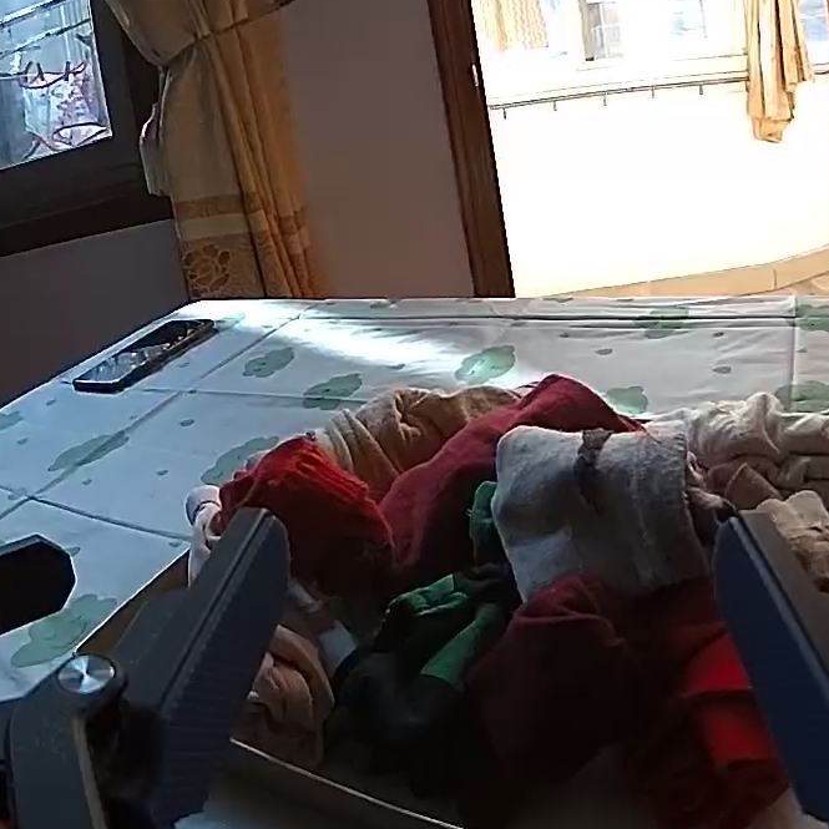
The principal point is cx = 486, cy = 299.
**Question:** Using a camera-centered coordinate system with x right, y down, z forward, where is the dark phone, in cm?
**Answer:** (-35.8, 3.4, 72.7)

